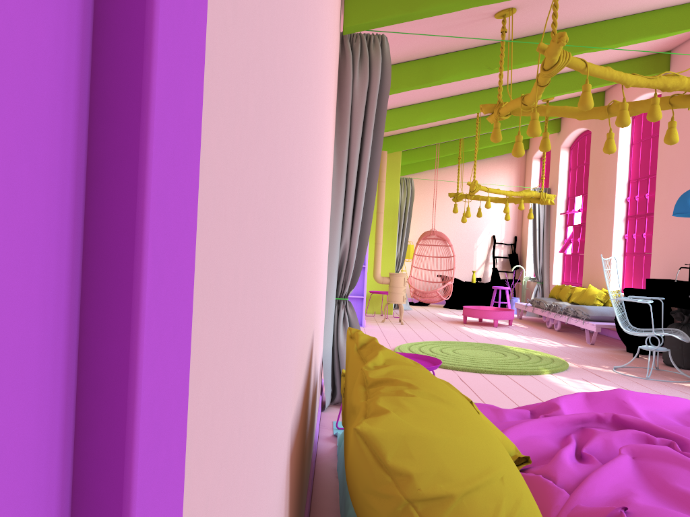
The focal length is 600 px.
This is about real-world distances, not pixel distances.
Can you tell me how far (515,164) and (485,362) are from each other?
9.41 metres

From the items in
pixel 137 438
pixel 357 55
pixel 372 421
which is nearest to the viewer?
pixel 137 438

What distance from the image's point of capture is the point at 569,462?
6.81 feet

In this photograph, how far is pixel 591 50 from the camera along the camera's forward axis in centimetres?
619

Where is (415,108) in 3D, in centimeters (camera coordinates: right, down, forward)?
(96, -216, 819)

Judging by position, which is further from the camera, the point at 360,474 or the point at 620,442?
the point at 620,442

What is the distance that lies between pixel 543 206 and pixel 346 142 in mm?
9165

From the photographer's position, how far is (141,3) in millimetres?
213

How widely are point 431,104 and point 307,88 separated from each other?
24.3 ft

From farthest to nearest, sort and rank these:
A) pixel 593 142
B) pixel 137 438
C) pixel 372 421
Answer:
pixel 593 142 > pixel 372 421 > pixel 137 438

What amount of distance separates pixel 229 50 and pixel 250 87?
89 millimetres

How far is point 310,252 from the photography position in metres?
1.64

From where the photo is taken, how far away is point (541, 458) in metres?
2.29

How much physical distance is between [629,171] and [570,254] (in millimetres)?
2637

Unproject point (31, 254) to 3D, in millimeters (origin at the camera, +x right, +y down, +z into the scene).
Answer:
(-94, -3, 179)

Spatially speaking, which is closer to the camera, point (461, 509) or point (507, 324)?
point (461, 509)

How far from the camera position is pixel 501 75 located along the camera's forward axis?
529 centimetres

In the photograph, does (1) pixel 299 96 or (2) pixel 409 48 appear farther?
(2) pixel 409 48

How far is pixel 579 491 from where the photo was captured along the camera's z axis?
1875 mm

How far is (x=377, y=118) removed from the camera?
14.8 ft

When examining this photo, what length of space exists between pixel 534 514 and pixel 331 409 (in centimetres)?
283

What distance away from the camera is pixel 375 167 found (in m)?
4.49

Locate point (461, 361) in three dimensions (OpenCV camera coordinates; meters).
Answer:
(1.20, 0.99, 6.18)
